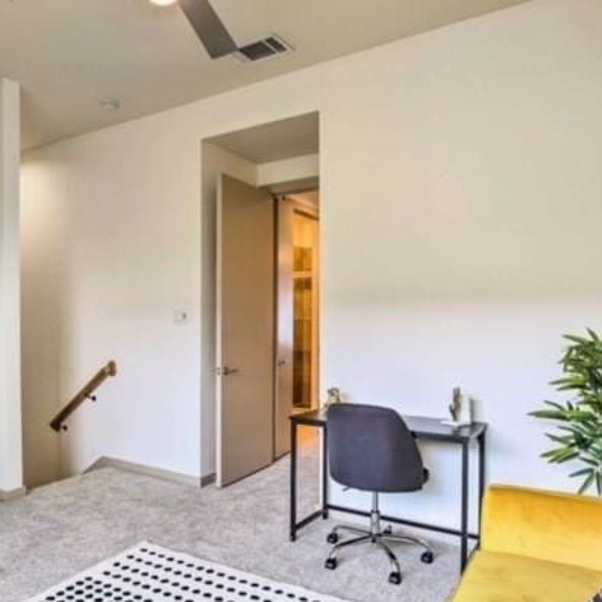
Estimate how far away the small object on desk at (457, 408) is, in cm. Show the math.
Opposite edges: (457, 385), (457, 426)
True size: about 21.9 cm
Size in the image = 426 - 385 = 41 px
Focal length: about 520 px
Distance = focal length * true size / size in the image = 520 * 21.9 / 41 = 277.8 cm
